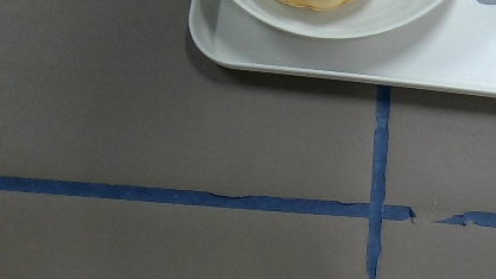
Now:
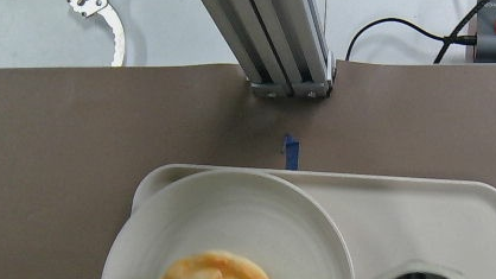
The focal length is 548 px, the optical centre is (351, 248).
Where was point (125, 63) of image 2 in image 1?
out of view
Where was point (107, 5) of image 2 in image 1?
out of view
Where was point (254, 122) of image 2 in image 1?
out of view
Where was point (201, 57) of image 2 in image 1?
out of view
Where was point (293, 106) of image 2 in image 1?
out of view
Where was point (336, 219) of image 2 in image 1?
out of view
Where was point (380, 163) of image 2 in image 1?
out of view
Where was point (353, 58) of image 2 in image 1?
out of view
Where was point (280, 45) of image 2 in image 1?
out of view
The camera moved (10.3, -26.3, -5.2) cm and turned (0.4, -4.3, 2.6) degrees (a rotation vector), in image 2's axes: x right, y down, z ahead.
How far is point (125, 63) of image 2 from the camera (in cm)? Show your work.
Same point in image 1: out of view, so can't triangulate
Depth by eye ≈ 58.9 cm
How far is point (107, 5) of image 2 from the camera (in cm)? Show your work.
Same point in image 1: out of view, so can't triangulate
Depth by eye ≈ 59.0 cm
